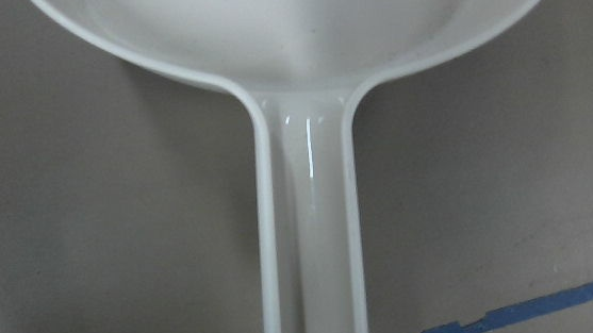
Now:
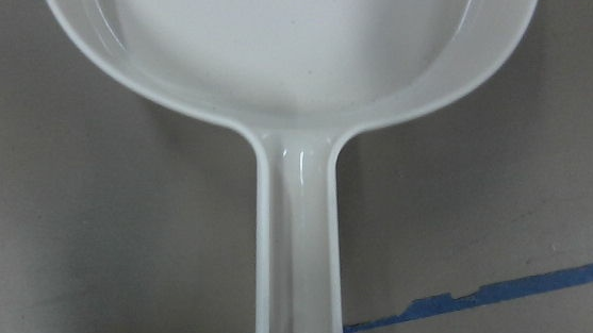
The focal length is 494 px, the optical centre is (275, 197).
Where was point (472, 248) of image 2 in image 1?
[477, 275]
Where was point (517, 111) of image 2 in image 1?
[515, 135]
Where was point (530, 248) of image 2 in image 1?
[533, 271]
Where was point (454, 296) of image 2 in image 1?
[461, 324]
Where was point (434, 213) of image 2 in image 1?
[439, 242]
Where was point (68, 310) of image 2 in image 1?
out of view
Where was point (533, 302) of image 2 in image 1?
[538, 324]
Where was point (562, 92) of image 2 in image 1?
[556, 114]
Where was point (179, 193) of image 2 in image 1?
[180, 237]
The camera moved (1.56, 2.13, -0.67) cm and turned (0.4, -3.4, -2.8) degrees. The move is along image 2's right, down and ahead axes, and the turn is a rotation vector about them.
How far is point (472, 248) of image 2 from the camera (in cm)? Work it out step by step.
In image 1: (477, 275)
Lens distortion: small
Without the rotation = (477, 275) rotated by (-0.4, 3.4, 2.8) degrees = (508, 291)
Disparity in y = 291 - 248 = 43 px
Pixels from centre = 291 - 197 = 94 px
Depth = (focal length × move down - pixels from centre × move ahead) / disparity = (494 × 2.13 - 94 × (-0.67)) / 43 = (1052.22 - (-62.98)) / 43 = 1115.2 / 43 = 25.9 cm
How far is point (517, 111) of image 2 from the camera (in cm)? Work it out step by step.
In image 1: (515, 135)
Lens distortion: small
Without the rotation = (515, 135) rotated by (-0.4, 3.4, 2.8) degrees = (555, 149)
Disparity in x = 555 - 517 = 38 px
Pixels from centre = 555 - 275 = 280 px
Depth = (focal length × move right - pixels from centre × move ahead) / disparity = (494 × 1.56 - 280 × (-0.67)) / 38 = (770.64 - (-187.6)) / 38 = 958.24 / 38 = 25.2 cm
